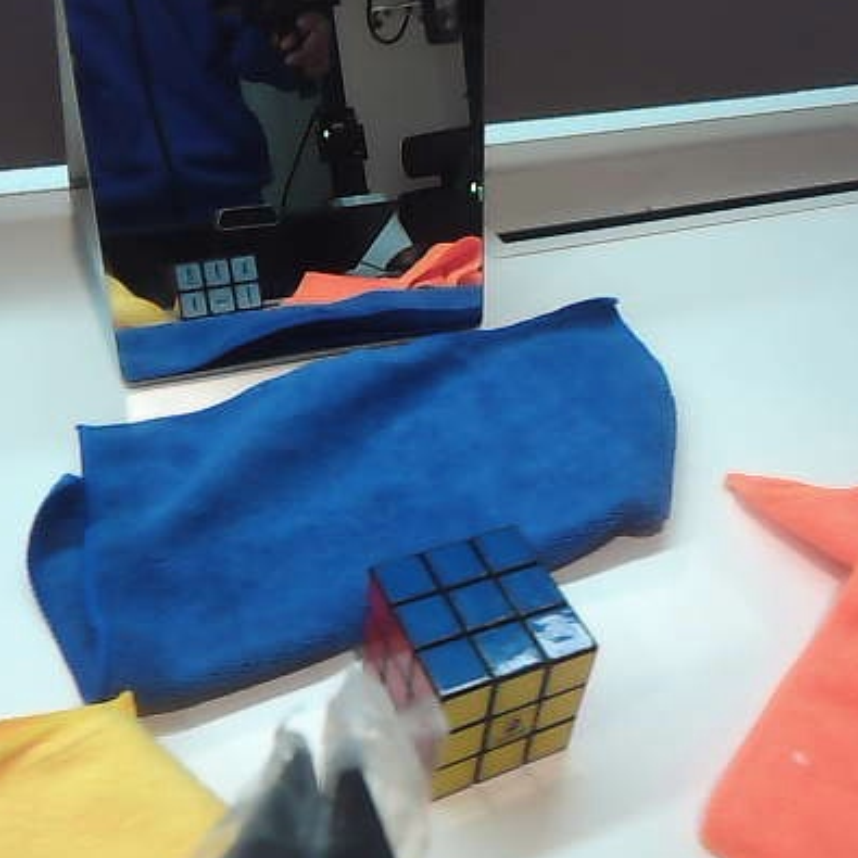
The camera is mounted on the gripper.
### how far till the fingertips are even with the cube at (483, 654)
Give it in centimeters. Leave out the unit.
16.6

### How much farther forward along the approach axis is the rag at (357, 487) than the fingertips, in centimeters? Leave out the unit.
29.5

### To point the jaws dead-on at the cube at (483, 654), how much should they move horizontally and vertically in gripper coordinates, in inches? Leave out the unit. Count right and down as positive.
(1.1, 5.5)

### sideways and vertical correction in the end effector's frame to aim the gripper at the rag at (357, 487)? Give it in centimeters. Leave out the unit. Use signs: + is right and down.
(-2.0, 16.4)

